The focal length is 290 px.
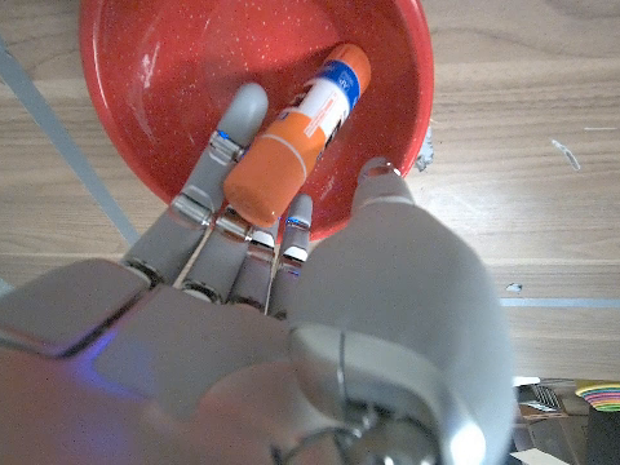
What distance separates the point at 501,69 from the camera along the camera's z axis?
17.2cm

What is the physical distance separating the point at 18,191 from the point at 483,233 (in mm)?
424

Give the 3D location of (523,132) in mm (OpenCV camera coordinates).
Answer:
(142, -62, 199)

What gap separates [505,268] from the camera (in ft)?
1.006

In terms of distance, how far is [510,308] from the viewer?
366mm

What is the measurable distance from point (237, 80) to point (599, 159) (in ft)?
0.839

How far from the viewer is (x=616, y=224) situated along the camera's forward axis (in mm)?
258

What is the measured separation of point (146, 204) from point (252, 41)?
0.551 ft

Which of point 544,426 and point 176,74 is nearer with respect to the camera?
point 176,74

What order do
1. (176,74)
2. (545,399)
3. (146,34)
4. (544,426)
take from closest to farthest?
(146,34) → (176,74) → (545,399) → (544,426)

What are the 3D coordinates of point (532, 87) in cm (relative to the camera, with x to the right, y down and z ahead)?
(13.3, -8.0, 17.9)

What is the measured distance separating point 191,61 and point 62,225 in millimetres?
230

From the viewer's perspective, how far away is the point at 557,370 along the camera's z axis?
511mm

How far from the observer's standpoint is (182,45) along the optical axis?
0.159 meters

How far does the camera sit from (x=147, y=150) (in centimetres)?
16.8

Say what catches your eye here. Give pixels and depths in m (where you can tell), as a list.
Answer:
- orange glue stick (302, 123)
- red bowl (149, 78): 0.158 m

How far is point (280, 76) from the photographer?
17.3 cm

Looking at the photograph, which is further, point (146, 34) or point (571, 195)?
point (571, 195)
